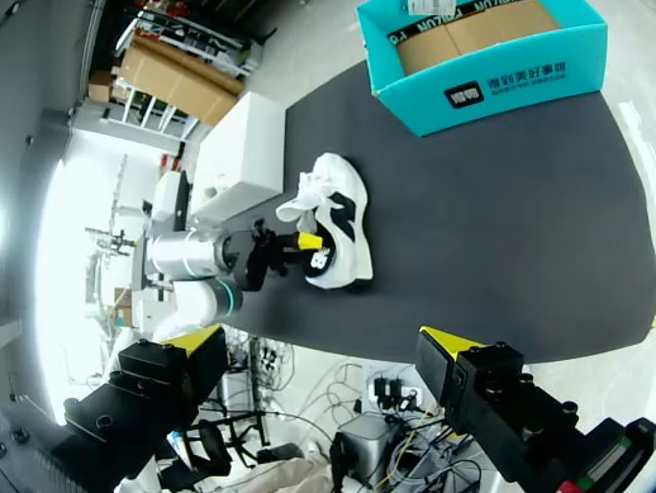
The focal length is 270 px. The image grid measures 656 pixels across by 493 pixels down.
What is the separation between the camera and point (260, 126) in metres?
0.70

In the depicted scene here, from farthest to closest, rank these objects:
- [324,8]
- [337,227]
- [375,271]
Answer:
[324,8] > [375,271] > [337,227]

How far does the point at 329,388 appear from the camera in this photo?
149.8 centimetres

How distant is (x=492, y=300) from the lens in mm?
350

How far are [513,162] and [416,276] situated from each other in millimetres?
257

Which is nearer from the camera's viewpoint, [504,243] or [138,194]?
[504,243]

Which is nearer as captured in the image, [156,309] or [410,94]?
[410,94]

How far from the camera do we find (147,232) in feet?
7.42

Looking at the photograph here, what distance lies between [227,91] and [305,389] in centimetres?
373.3

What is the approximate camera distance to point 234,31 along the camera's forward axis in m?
2.72

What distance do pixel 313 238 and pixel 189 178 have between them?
4.53m

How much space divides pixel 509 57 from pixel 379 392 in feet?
4.17

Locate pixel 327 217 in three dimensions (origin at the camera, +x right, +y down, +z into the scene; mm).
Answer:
(-1, -50, 462)

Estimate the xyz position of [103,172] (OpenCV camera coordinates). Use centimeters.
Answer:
(-419.9, -132.9, 355.6)

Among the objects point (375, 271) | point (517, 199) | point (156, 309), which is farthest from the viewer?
point (156, 309)

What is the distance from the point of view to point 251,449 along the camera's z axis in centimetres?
197.8

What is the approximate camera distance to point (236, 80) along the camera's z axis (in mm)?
3111

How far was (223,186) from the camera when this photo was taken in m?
0.83

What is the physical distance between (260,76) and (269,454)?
155.23 inches

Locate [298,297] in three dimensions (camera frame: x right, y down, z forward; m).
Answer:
(-0.072, 0.124, 0.645)

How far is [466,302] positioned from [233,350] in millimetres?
2178

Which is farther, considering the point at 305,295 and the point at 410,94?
the point at 305,295

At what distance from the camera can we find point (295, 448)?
1.59 m
